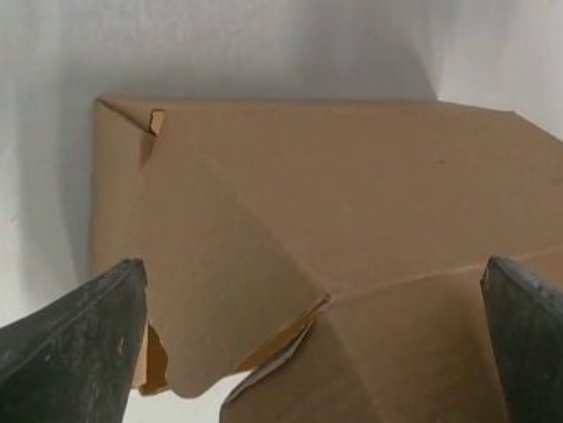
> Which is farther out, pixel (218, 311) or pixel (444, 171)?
pixel (444, 171)
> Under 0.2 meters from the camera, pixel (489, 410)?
yes
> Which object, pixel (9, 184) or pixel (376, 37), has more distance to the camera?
pixel (376, 37)
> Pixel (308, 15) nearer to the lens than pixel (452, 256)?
no
